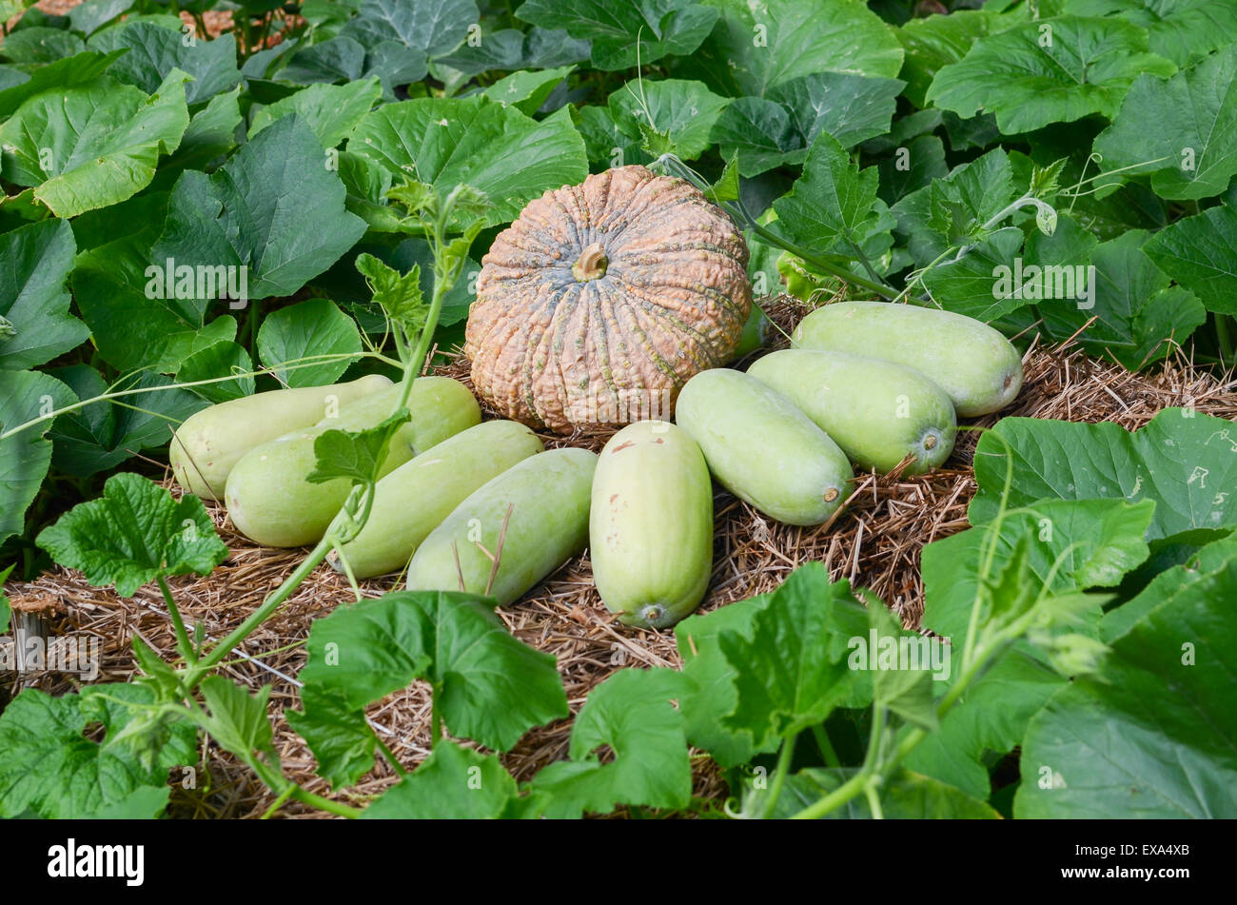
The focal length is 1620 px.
**Roughly how far is the pumpkin located at (606,302) from the elongated green gourd located at (291,459) in the actual scene? No need to be exact.**
About 1 foot.

**Is the pumpkin located at (606,302) nearer the camera than the plant stem located at (260,614) is? Answer yes or no.**
No.

**Find the distance between the elongated green gourd located at (291,459) and the camera. No need to be exact.**
About 5 feet.

**How far does the surface at (1056,362) lie from the point of view of this shot? No need to be exact.**
About 6 feet.

**Is the green leaf located at (440,657) further away from the camera than the surface at (1085,443)? Answer yes or no.**
No.

**How far off is the surface at (158,245) from whoever took this picture? No need to be exact.**
About 6 feet.

**the depth at the surface at (569,423)? No need to be exact.**
About 5 feet.

